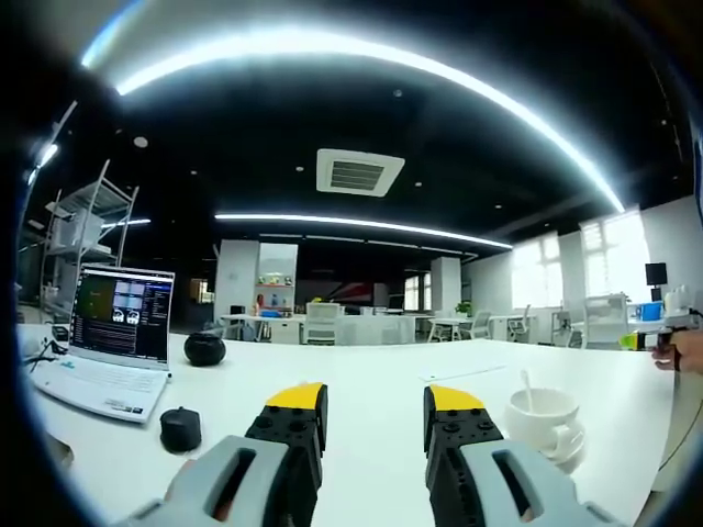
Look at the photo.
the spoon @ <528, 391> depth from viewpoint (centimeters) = 23.5
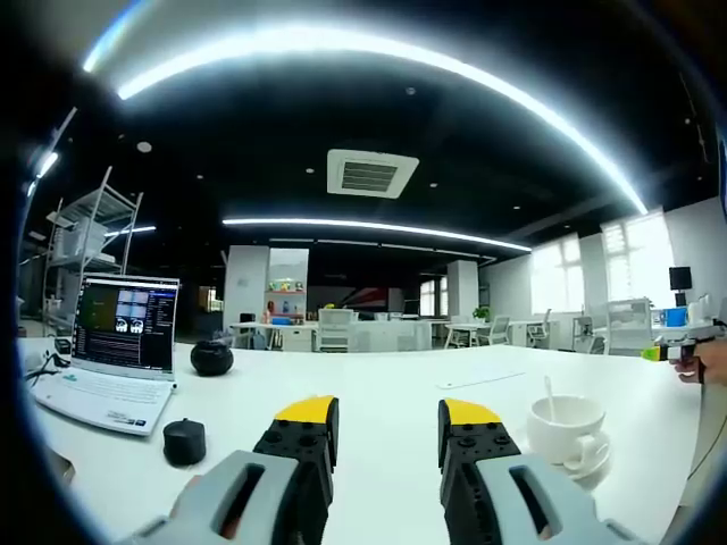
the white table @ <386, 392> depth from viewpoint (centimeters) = 53.7
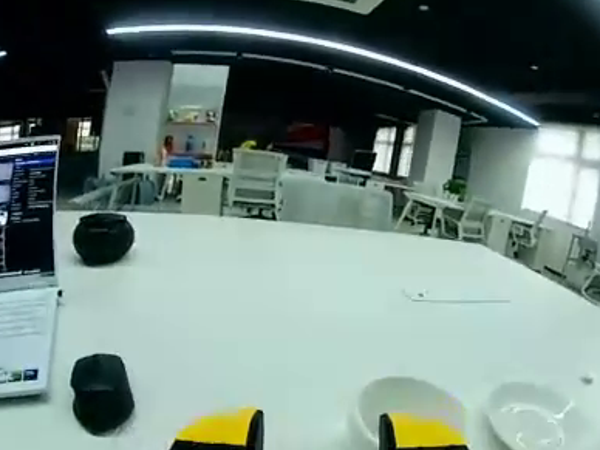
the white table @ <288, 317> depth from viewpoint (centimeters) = 47.6
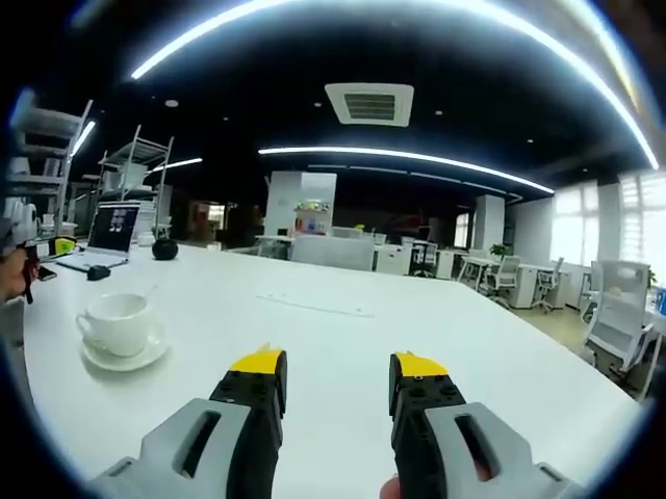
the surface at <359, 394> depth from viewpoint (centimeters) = 22.5
